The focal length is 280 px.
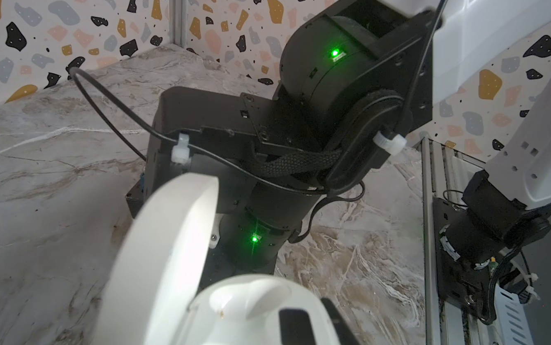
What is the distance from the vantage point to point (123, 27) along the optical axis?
62.4 centimetres

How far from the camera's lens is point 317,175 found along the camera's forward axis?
0.562ft

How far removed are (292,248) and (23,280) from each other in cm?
30.8

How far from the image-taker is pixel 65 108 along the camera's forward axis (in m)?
0.46

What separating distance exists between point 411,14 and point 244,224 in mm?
163

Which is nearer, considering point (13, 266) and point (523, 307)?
point (13, 266)

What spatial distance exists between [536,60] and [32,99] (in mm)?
946

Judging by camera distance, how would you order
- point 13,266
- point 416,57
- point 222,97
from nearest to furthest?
point 416,57 → point 222,97 → point 13,266

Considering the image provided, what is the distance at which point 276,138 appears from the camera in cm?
15.6

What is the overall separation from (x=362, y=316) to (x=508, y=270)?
11.03 inches

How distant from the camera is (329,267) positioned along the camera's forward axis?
386 millimetres

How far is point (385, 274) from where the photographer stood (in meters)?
0.40

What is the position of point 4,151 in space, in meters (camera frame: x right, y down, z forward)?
(-0.394, -0.029, 0.370)

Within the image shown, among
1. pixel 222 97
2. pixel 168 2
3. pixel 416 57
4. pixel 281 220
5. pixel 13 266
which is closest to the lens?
pixel 416 57

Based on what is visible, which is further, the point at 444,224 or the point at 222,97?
the point at 444,224

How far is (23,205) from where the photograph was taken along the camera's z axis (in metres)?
0.33

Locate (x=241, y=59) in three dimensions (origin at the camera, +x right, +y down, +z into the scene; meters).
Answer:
(-0.100, -0.304, 0.780)

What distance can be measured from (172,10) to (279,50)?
32.2cm

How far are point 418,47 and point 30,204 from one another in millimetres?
436

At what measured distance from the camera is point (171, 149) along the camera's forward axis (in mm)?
138

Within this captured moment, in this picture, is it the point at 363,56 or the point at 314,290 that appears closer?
the point at 363,56

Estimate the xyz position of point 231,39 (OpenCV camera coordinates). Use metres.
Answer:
(-0.128, -0.351, 0.759)

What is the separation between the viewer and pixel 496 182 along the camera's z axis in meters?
0.36
